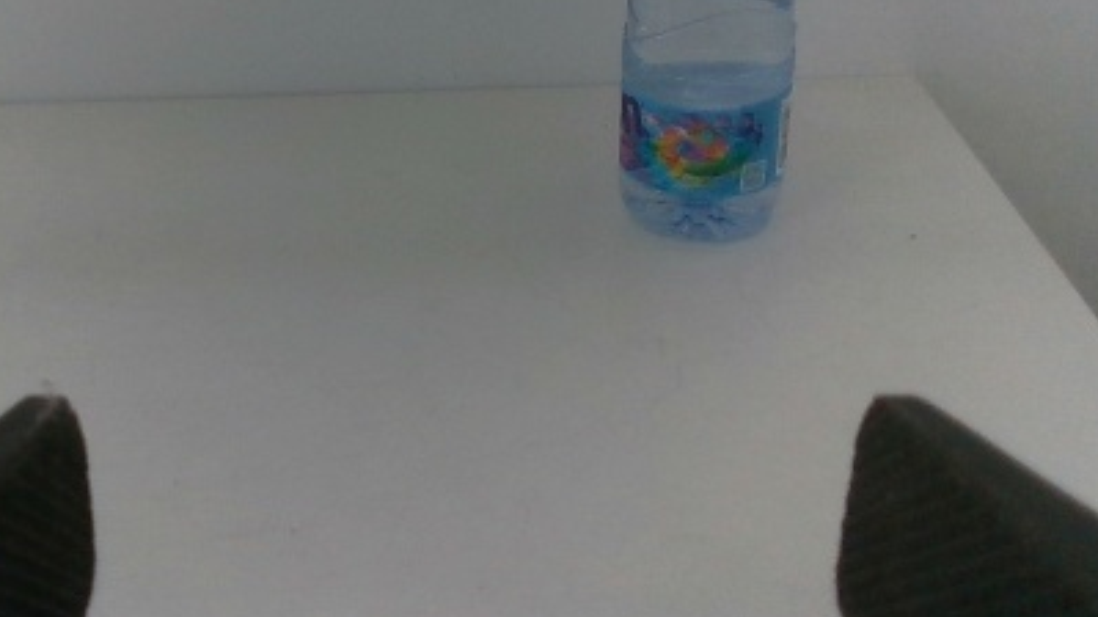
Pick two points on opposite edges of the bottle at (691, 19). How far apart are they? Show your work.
True span ≈ 6.0 cm
Edge pixels: (629, 17), (794, 23)
Span in the image = √((794 − 629)² + (23 − 17)²) = 165 px
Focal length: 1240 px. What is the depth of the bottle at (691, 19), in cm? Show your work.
Depth = focal length × true span ÷ span in the image = 1240 × 6.0 ÷ 165 = 45.1 cm
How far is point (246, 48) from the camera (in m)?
0.655
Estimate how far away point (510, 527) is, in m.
0.366
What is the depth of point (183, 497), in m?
0.385
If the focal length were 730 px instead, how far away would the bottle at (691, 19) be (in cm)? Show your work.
Depth = focal length × true span ÷ span in the image = 730 × 6.0 ÷ 165 = 26.5 cm
